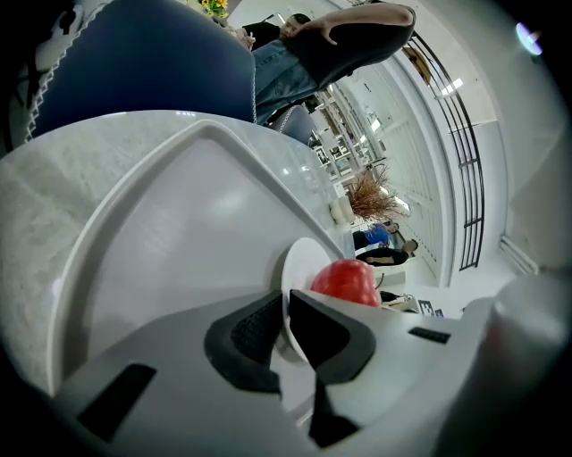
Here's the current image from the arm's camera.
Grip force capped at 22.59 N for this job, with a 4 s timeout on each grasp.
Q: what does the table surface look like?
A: It's a pale, glossy, marble-look tabletop.
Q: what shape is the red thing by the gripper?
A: It's rounded, roughly like a ball.
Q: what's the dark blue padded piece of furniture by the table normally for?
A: sitting on
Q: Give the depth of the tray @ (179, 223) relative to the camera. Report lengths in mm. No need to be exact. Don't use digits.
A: seventy-five millimetres
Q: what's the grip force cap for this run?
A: 22.59 N
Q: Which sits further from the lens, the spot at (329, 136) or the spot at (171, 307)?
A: the spot at (329, 136)
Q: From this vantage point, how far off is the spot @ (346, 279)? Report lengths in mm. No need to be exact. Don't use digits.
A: one hundred twenty-two millimetres
